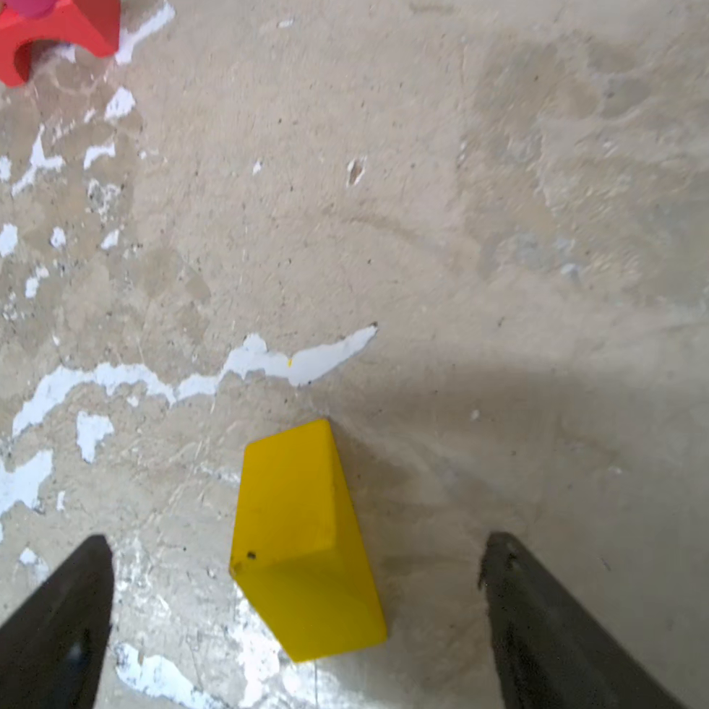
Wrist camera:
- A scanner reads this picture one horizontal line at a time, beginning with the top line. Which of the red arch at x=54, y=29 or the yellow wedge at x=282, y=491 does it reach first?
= the red arch
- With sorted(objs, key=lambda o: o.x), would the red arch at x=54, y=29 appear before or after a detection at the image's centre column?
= before
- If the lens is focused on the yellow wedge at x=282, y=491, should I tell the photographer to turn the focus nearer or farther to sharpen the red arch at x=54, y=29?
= farther
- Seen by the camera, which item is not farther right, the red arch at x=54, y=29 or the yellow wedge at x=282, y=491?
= the red arch
